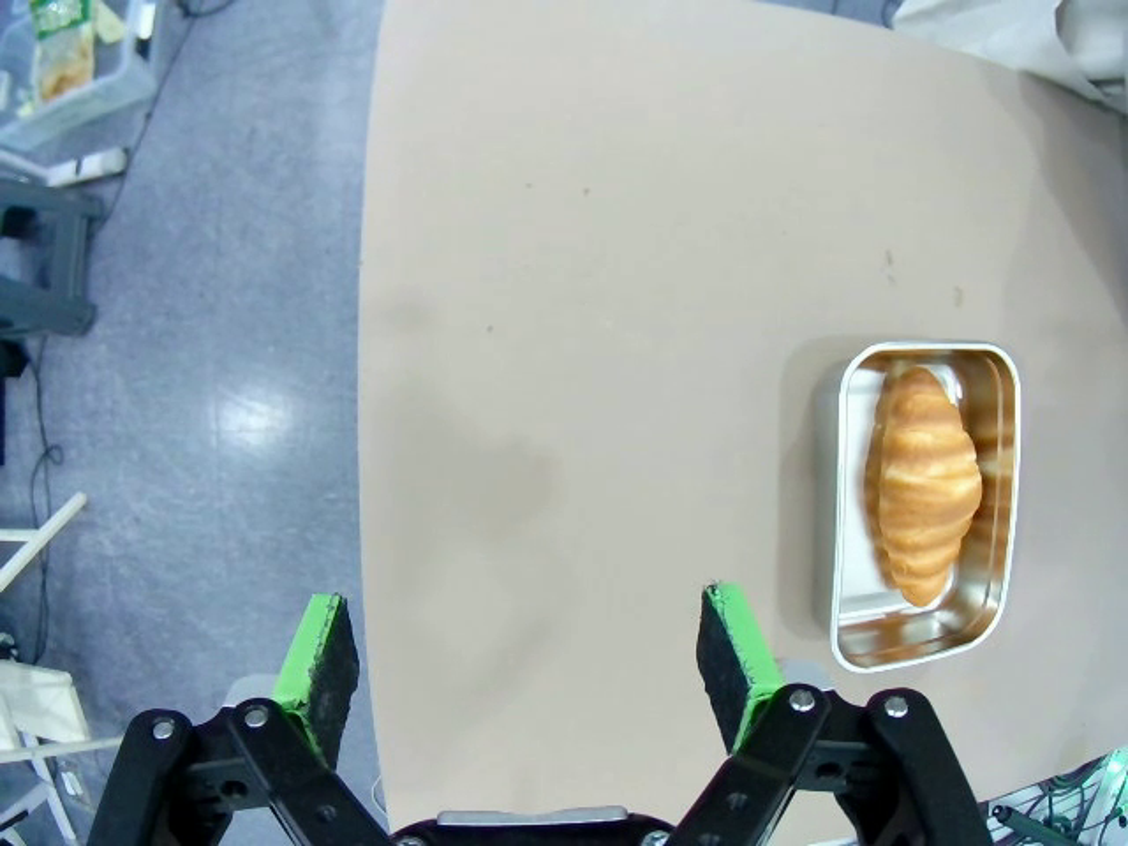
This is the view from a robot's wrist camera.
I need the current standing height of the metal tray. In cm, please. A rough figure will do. 5
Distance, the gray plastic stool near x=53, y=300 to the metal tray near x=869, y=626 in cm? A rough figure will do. 149
